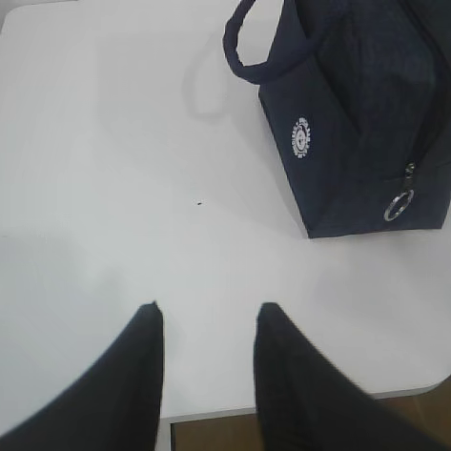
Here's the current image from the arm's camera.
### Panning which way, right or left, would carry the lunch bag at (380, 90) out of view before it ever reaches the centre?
left

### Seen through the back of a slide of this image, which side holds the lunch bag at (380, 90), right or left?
left

